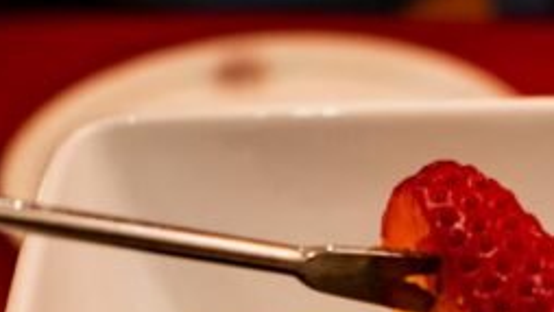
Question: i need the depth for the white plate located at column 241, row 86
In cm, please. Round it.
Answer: Roughly 51cm.

